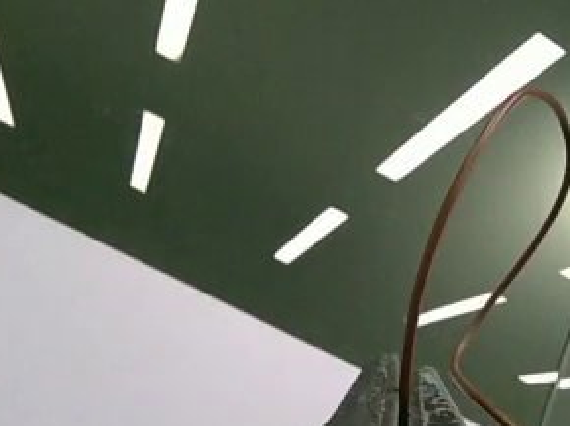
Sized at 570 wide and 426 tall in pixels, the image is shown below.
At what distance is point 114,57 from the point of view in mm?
1147

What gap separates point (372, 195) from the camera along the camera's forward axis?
3.982ft

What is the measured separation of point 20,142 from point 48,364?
58.3 cm

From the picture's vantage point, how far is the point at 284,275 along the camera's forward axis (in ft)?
4.374

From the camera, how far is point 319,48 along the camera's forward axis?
44.08 inches

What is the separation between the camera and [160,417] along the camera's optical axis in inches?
30.58

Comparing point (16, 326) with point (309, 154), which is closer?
point (16, 326)

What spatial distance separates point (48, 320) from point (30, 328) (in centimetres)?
1.7

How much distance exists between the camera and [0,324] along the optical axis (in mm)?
771

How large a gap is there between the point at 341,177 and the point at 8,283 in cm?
55.9

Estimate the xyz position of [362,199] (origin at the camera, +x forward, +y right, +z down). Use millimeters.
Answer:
(1220, 125, -21)

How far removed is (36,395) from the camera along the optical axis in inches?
29.80

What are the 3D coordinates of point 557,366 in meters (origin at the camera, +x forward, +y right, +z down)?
(1.272, 0.475, 0.267)

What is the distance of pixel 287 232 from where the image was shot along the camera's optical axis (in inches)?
50.36

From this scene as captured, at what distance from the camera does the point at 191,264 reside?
1366 mm

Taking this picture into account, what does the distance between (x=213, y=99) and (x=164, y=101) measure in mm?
71

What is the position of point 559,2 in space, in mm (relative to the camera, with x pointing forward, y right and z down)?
(1140, 415, -320)

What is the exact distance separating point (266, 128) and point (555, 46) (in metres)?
0.452

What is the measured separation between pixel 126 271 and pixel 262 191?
0.444 m
